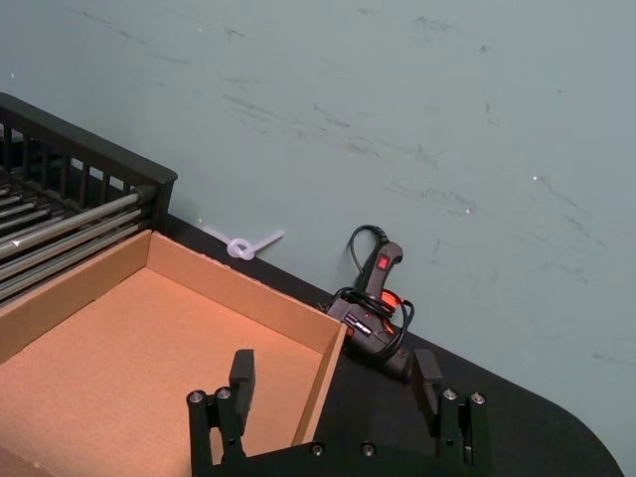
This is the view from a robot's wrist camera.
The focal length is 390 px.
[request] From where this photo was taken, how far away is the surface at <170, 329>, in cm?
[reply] 31.6
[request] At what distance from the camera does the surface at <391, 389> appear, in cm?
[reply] 34.8
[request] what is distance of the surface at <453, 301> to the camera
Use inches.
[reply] 16.1
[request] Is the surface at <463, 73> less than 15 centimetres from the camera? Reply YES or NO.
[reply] NO
